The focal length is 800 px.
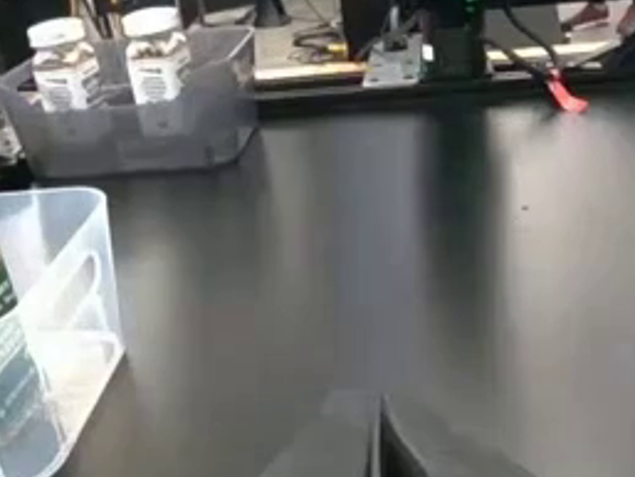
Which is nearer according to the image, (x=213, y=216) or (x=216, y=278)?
(x=216, y=278)

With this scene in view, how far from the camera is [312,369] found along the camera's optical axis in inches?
14.90

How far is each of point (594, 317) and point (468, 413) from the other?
0.314 ft

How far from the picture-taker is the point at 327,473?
7.7 cm

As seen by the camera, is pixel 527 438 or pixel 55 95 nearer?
pixel 527 438

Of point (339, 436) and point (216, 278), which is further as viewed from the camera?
point (216, 278)

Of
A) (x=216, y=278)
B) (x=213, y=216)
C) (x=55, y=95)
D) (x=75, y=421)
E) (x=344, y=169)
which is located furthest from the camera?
(x=55, y=95)

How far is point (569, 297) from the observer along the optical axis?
408mm

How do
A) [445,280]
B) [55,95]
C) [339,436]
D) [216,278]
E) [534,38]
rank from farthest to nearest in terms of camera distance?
[534,38] → [55,95] → [216,278] → [445,280] → [339,436]

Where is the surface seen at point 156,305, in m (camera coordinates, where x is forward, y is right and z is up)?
(0.452, -0.091, -0.038)

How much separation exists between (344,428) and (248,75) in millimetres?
616

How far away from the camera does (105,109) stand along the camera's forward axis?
626 mm

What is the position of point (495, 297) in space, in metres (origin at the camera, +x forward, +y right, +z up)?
(0.416, 0.092, -0.031)

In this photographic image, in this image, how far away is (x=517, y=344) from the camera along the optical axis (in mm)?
377

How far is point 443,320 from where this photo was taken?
40.3 centimetres

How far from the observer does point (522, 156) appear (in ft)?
1.912

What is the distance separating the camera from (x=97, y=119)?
24.82 inches

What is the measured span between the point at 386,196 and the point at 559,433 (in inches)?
10.21

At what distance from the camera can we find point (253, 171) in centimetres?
62.4

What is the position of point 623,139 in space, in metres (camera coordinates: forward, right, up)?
(0.589, 0.222, 0.071)

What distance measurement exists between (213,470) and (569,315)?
0.190 metres

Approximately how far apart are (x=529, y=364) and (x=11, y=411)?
223 mm

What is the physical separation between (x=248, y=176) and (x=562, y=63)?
31.1 centimetres
